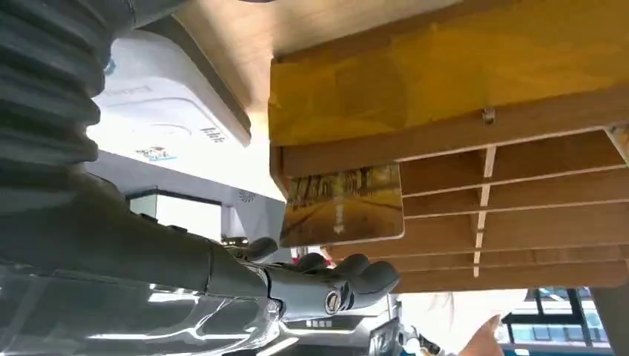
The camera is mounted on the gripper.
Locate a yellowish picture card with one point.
(343,204)

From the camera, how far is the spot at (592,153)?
Looks like 14.4 cm.

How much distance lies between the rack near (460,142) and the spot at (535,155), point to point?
Roughly 4.4 cm.

